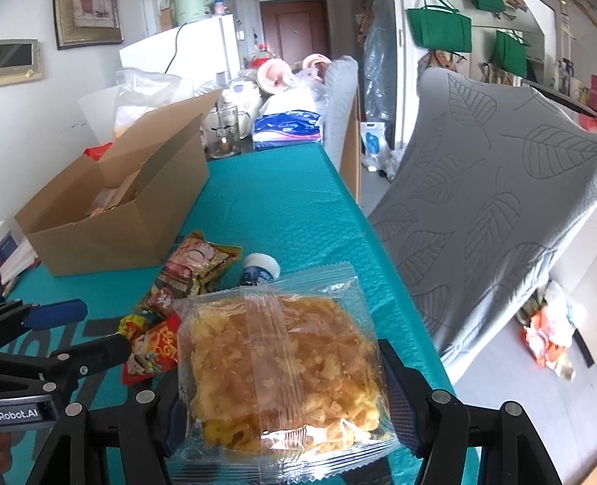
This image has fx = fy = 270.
What's the distance to the grey leaf-patterned chair near [496, 216] from the camera position?
292 millimetres
What's the distance to the surface at [421, 160] from the camera position?
470 millimetres
From the grey leaf-patterned chair near [496, 216], how far is the fridge near [195, 55]?
1142 millimetres
Quick one: depth of the fridge near [195, 55]?
845 millimetres
